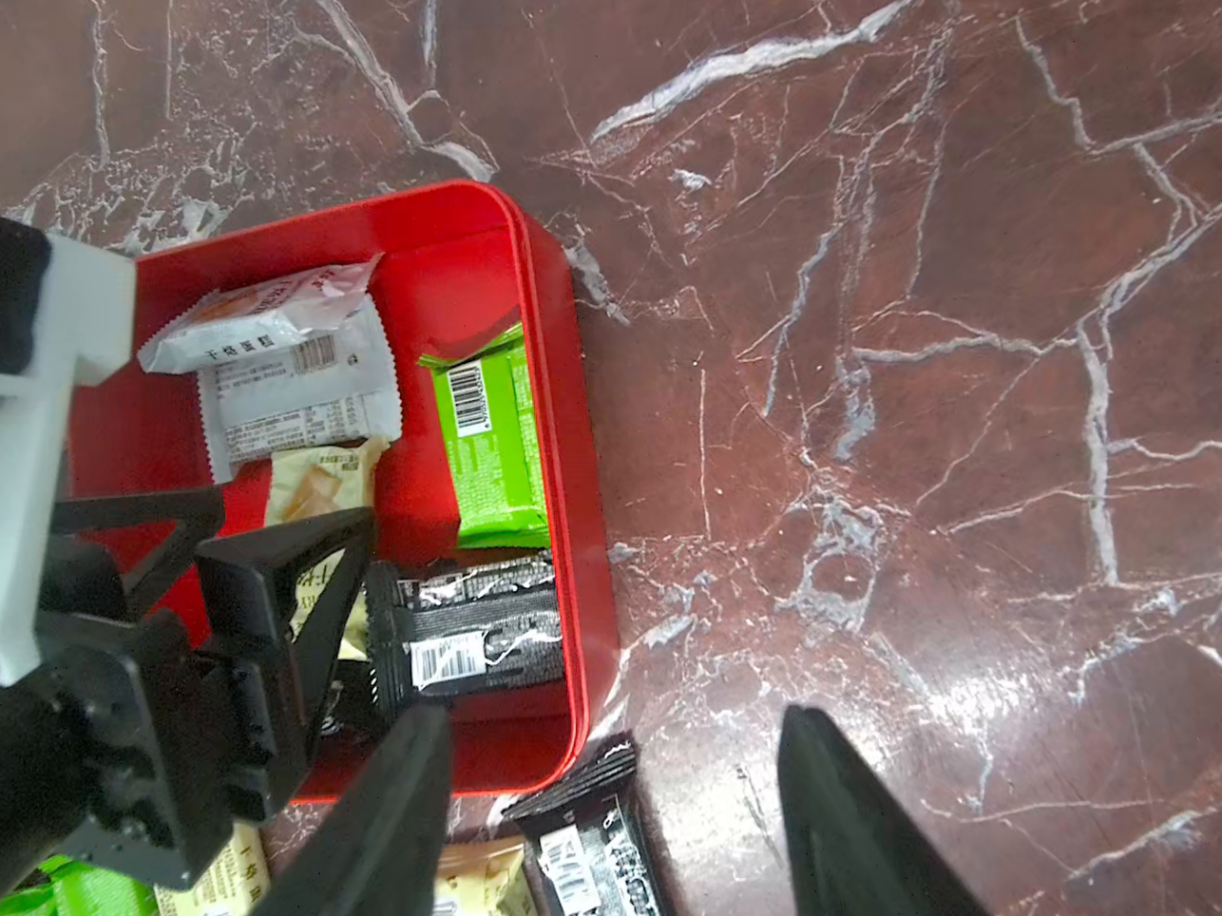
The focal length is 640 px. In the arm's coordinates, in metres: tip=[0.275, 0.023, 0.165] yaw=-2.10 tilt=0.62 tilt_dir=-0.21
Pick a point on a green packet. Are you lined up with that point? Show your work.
Green packet: pixel (484, 405)
Where the gripper would land if lowered vertically: (701, 569)
Error right in the picture ≈ -0.082 m
Error up in the picture ≈ 0.059 m
Picture right, in the arm's axes = (cos(yaw), sin(yaw)) = (cos(-2.10), sin(-2.10)) = (-0.505, -0.863)
Picture up, in the arm's axes = (-sin(yaw), cos(yaw)) = (0.863, -0.505)
Move = error right × picture right + error up × picture up = -0.082 × (-0.505, -0.863) + 0.059 × (0.863, -0.505) = (0.092, 0.041) m
Target = tip + move = (0.275, 0.023) + (0.092, 0.041) = (0.367, 0.064) m
Distance to move = √(0.092² + 0.041²) = 0.101 m
Lined up (within 0.02 m)? 0.101 ≥ 0.02, so no
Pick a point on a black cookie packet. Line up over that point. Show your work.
Black cookie packet: pixel (579, 821)
Where the gripper would land if lowered vertically: (701, 569)
Error right in the picture ≈ -0.045 m
Error up in the picture ≈ -0.084 m
Picture right, in the arm's axes = (cos(yaw), sin(yaw)) = (cos(-2.10), sin(-2.10)) = (-0.505, -0.863)
Picture up, in the arm's axes = (-sin(yaw), cos(yaw)) = (0.863, -0.505)
Move = error right × picture right + error up × picture up = -0.045 × (-0.505, -0.863) + (-0.084) × (0.863, -0.505) = (-0.050, 0.081) m
Target = tip + move = (0.275, 0.023) + (-0.050, 0.081) = (0.225, 0.104) m
Distance to move = √((-0.050)² + 0.081²) = 0.095 m
Lined up before moving (within 0.02 m)? 0.095 ≥ 0.02, so no
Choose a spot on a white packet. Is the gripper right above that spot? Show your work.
White packet: pixel (313, 393)
Where the gripper would land if lowered vertically: (701, 569)
Error right in the picture ≈ -0.159 m
Error up in the picture ≈ 0.064 m
Picture right, in the arm's axes = (cos(yaw), sin(yaw)) = (cos(-2.10), sin(-2.10)) = (-0.505, -0.863)
Picture up, in the arm's axes = (-sin(yaw), cos(yaw)) = (0.863, -0.505)
Move = error right × picture right + error up × picture up = -0.159 × (-0.505, -0.863) + 0.064 × (0.863, -0.505) = (0.136, 0.105) m
Target = tip + move = (0.275, 0.023) + (0.136, 0.105) = (0.411, 0.128) m
Distance to move = √(0.136² + 0.105²) = 0.172 m
Lined up (within 0.02 m)? 0.172 ≥ 0.02, so no
